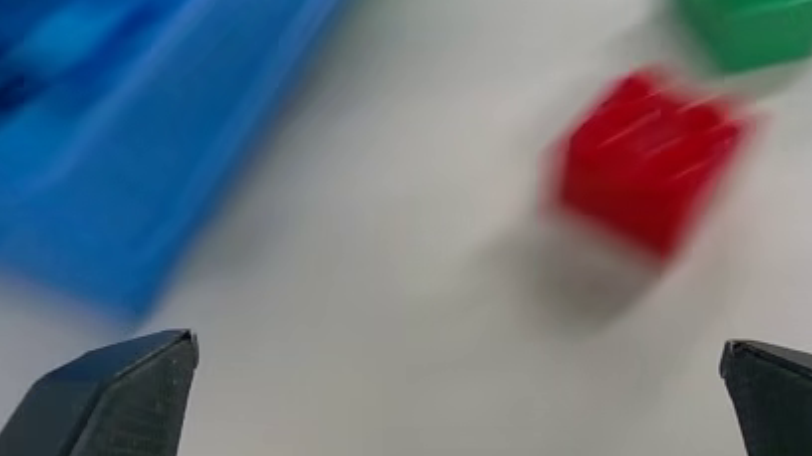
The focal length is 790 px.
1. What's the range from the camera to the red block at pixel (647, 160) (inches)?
Roughly 6.2 inches.
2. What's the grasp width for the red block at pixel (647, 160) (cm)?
Roughly 2.9 centimeters.
